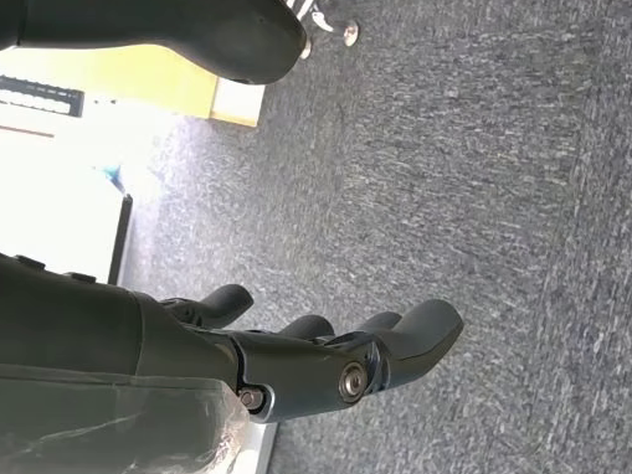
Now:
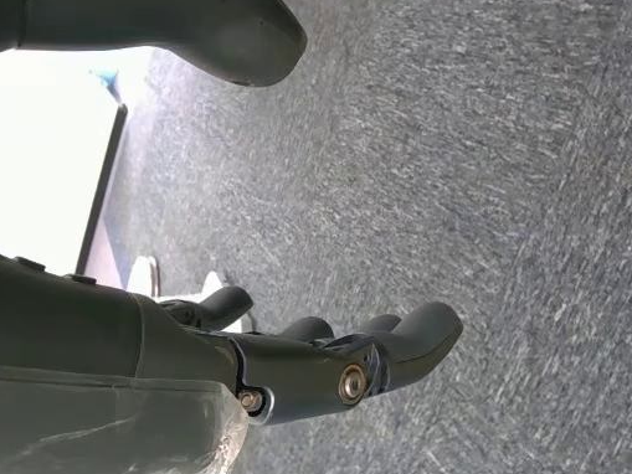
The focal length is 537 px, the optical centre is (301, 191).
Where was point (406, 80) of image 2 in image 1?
[404, 131]
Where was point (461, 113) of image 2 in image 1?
[463, 155]
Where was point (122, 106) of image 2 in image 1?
[126, 196]
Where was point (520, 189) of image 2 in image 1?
[535, 221]
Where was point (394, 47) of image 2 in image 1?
[387, 102]
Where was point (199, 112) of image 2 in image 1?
[203, 192]
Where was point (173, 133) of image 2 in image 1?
[179, 216]
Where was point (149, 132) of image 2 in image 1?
[155, 218]
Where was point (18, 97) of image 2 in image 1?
[24, 198]
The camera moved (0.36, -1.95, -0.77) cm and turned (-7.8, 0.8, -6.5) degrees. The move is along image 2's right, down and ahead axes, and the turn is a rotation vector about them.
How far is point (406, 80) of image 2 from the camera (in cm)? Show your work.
Same point in image 1: (404, 131)
Lens distortion: small
Without the rotation = (404, 131) rotated by (7.8, -0.8, 6.5) degrees = (409, 68)
Disparity in y = 68 - 80 = -12 px
Pixels from centre = 68 - 191 = -123 px
Depth = (focal length · move down - pixels from centre · move ahead) / disparity = (537 · (-1.95) - (-123) · (-0.77)) / (-12) = (-1047.15 - 94.71) / (-12) = -1141.86 / (-12) = 95.2 cm
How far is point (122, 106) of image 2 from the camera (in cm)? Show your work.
Same point in image 1: (126, 196)
Lens distortion: small
Without the rotation = (126, 196) rotated by (7.8, -0.8, 6.5) degrees = (121, 102)
Disparity in y = 102 - 106 = -4 px, too small to triangulate
Depth ≈ 306.4 cm
